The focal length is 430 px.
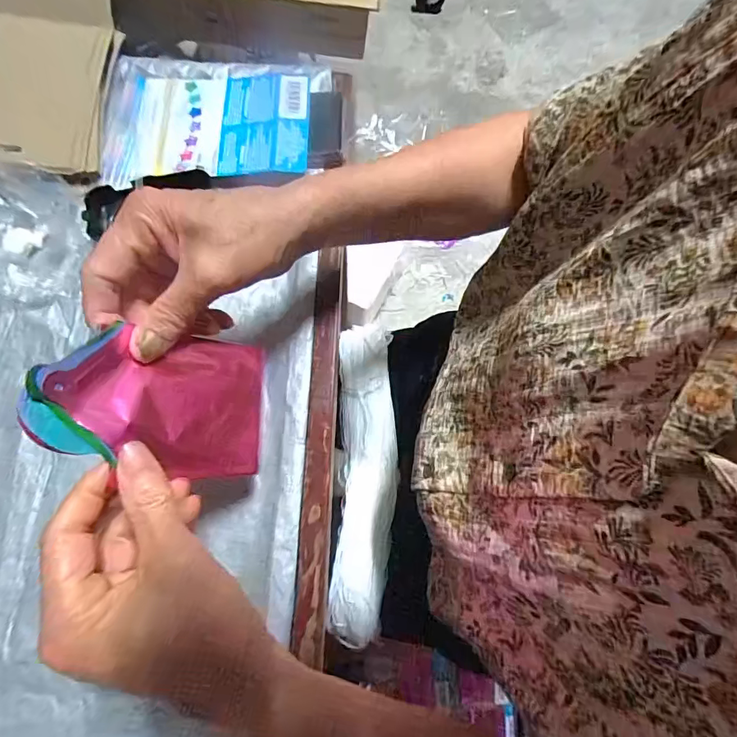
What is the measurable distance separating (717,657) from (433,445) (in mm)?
212

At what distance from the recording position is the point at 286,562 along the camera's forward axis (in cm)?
31.5

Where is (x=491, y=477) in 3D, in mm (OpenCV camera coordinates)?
(82, 73, 283)

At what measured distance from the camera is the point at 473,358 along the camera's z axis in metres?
0.339

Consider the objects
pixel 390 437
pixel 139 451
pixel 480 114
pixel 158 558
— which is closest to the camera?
pixel 158 558

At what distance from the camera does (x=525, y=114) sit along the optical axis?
329 millimetres

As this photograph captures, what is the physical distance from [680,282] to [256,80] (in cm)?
41.3

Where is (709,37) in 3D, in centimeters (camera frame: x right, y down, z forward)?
(16.2, -15.7, 20.2)

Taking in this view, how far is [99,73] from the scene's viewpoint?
40.3cm

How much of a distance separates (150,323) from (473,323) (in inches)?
10.95

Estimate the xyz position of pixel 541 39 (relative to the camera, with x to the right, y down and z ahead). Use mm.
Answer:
(613, -1170, 1513)

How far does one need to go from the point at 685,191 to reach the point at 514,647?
0.268 metres

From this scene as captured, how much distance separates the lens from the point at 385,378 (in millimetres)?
519

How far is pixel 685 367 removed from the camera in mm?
182

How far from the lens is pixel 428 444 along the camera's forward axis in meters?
0.356

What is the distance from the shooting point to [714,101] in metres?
0.204

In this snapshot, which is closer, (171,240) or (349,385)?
(171,240)

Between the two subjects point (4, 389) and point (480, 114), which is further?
point (480, 114)

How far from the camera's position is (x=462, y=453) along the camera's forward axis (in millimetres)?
330

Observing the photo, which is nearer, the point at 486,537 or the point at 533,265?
the point at 486,537

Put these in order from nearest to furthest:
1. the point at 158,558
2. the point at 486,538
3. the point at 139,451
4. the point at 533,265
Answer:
the point at 158,558, the point at 139,451, the point at 486,538, the point at 533,265

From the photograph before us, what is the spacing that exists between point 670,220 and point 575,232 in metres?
0.092

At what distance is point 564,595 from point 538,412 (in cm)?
9.6
